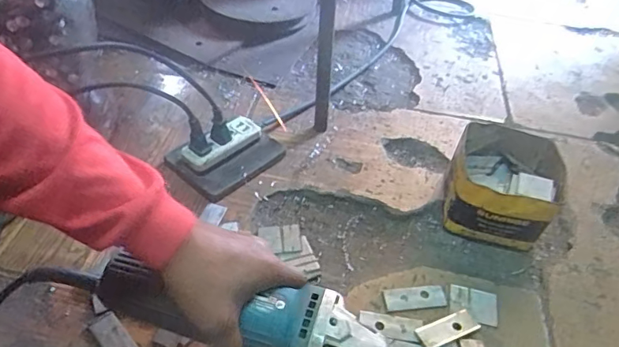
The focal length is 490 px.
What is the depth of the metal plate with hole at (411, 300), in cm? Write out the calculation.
Edges: (383, 301), (445, 295)
Actual span: about 6.7 cm
Span in the image = sqrt((445 - 383)^2 + (301 - 295)^2) = 62 px
Depth = focal length * actual span / span in the image = 490 * 6.7 / 62 = 53.0 cm
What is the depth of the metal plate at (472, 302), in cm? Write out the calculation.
Edges: (449, 299), (497, 311)
Actual span: about 5.4 cm
Span in the image = sqrt((497 - 449)^2 + (311 - 299)^2) = 49 px
Depth = focal length * actual span / span in the image = 490 * 5.4 / 49 = 54.0 cm
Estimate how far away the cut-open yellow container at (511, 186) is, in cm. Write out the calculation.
Edges: (445, 174), (562, 204)
Actual span: about 15.2 cm
Span in the image = sqrt((562 - 445)^2 + (204 - 174)^2) = 121 px
Depth = focal length * actual span / span in the image = 490 * 15.2 / 121 = 61.6 cm
